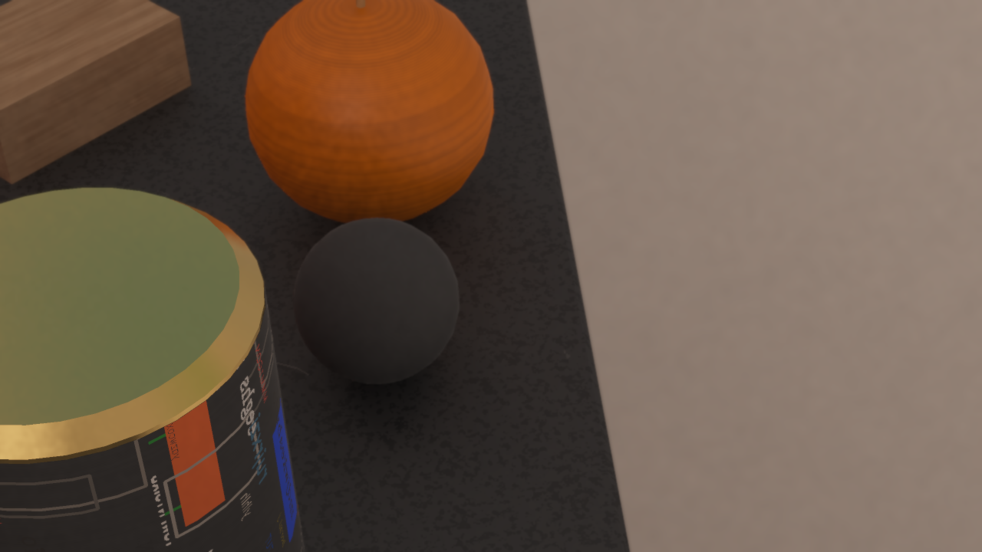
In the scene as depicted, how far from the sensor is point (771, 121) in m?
1.732

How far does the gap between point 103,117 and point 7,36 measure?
4.0cm

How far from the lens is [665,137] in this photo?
67.56 inches

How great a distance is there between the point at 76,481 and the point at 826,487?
1115 mm

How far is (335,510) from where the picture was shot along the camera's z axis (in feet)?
1.368

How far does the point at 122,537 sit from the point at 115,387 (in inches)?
1.11

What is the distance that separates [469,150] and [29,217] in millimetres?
173

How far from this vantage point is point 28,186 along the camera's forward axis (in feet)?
1.718

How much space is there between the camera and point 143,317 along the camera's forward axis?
0.306 m

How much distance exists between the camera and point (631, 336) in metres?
1.489

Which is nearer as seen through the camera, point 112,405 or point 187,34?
point 112,405

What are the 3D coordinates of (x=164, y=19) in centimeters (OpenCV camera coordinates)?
(-10.4, -8.2, 54.7)

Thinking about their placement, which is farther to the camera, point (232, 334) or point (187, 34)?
point (187, 34)

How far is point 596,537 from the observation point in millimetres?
408

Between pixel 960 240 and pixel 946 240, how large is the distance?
0.013m

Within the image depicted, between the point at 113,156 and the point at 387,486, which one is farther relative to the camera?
the point at 113,156

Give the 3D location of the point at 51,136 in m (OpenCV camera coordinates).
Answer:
(-0.135, -0.043, 0.529)

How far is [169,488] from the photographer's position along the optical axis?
0.983 feet

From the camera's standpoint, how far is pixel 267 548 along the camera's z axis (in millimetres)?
331

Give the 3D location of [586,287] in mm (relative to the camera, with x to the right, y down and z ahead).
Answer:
(86, 11, 1541)

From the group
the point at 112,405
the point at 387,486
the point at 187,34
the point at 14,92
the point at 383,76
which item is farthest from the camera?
the point at 187,34

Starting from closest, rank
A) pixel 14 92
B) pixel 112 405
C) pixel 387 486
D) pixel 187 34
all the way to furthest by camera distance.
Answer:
pixel 112 405
pixel 387 486
pixel 14 92
pixel 187 34

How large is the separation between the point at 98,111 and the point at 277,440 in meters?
0.242
